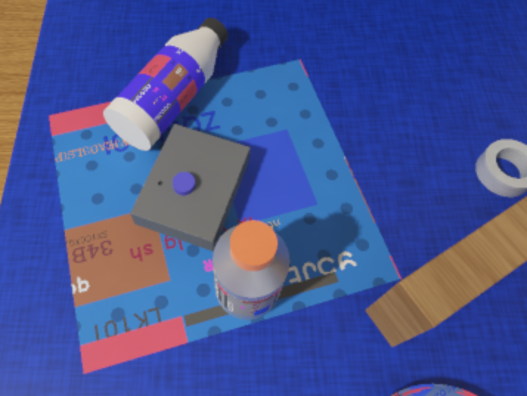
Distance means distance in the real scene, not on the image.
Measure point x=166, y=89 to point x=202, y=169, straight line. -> approximately 3.2 in
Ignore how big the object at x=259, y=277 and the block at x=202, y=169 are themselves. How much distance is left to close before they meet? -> approximately 0.6 in
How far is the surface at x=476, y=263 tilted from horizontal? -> approximately 0°
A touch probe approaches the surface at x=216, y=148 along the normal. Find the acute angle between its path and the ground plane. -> approximately 90°
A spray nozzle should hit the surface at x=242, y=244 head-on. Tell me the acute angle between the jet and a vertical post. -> approximately 0°
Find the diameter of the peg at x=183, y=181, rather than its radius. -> approximately 0.8 in
